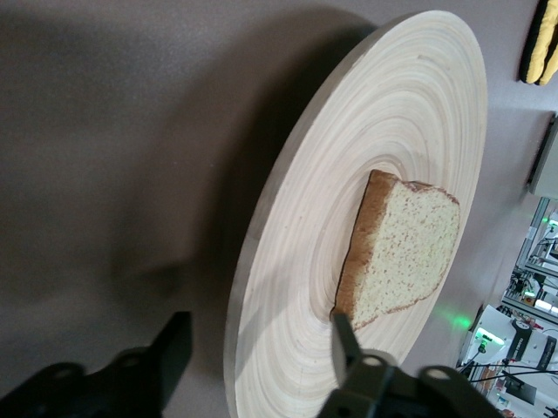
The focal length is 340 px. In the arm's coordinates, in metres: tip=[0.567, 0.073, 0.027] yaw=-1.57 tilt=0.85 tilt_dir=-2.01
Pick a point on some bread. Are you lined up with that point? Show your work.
Bread: pixel (405, 230)
Where the gripper would land if lowered vertically: (257, 337)
Offset right in the image ≈ 0.150 m
Offset up in the image ≈ 0.005 m
Image right, in the arm's axes = (cos(yaw), sin(yaw)) = (cos(-1.57), sin(-1.57)) = (0.001, -1.000)
Image up, in the arm's axes = (-sin(yaw), cos(yaw)) = (1.000, 0.001)
Move = offset right · image right + offset up · image up = 0.150 · (0.001, -1.000) + 0.005 · (1.000, 0.001) = (0.005, -0.150) m
New position = tip + move = (0.567, 0.073) + (0.005, -0.150) = (0.572, -0.077) m
Distance to move = √(0.005² + (-0.150)²) = 0.150 m
Lined up (within 0.02 m)? 0.150 ≥ 0.02, so no
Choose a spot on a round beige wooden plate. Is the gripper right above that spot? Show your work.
Round beige wooden plate: pixel (399, 109)
Where the gripper would land if lowered vertically: (257, 337)
Offset right in the image ≈ 0.132 m
Offset up in the image ≈ 0.096 m
Image right, in the arm's axes = (cos(yaw), sin(yaw)) = (cos(-1.57), sin(-1.57)) = (0.001, -1.000)
Image up, in the arm's axes = (-sin(yaw), cos(yaw)) = (1.000, 0.001)
Move = offset right · image right + offset up · image up = 0.132 · (0.001, -1.000) + 0.096 · (1.000, 0.001) = (0.096, -0.132) m
New position = tip + move = (0.567, 0.073) + (0.096, -0.132) = (0.663, -0.059) m
Distance to move = √(0.096² + (-0.132)²) = 0.163 m
Lined up (within 0.02 m)? 0.163 ≥ 0.02, so no
